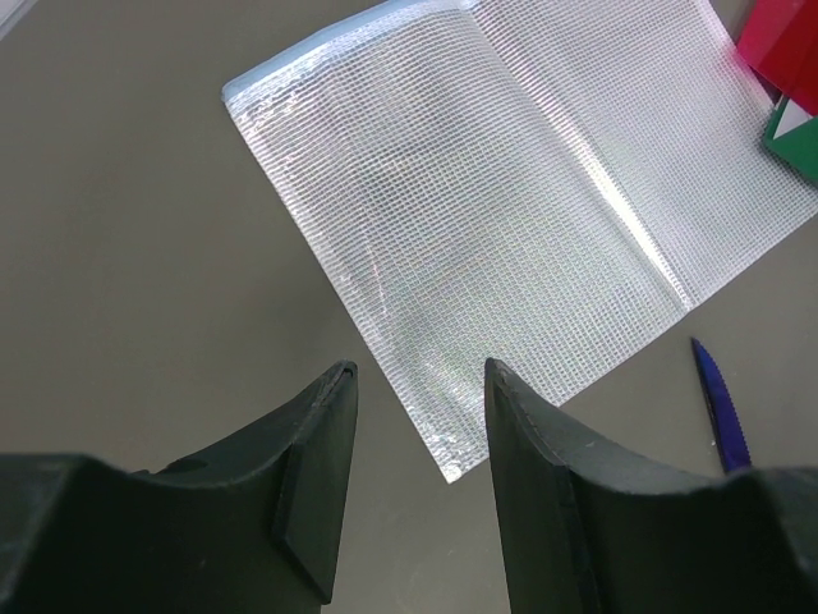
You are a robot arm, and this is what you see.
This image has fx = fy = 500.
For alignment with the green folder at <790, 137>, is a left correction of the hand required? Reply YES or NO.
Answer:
NO
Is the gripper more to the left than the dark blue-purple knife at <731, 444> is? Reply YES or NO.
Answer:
YES
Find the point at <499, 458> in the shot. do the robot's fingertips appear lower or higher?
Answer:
higher
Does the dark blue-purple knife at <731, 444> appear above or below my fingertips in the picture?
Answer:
below
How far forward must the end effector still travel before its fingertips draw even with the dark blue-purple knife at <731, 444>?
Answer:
around 5.0 cm
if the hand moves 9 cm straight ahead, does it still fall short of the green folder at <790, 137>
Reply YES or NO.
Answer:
YES
